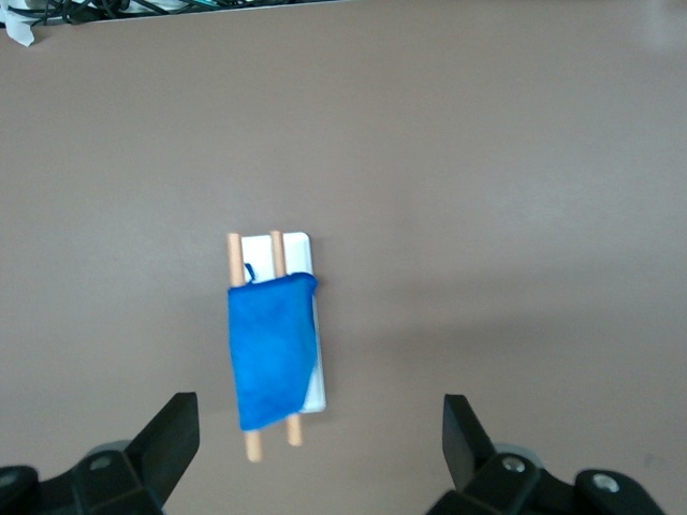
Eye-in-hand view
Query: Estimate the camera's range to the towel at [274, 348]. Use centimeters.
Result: 44.5 centimeters
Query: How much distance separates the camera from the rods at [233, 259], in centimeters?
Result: 43.0 centimeters
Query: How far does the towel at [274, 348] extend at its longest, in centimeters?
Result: 15.1 centimeters
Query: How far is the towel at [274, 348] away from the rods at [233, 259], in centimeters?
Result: 10.4 centimeters
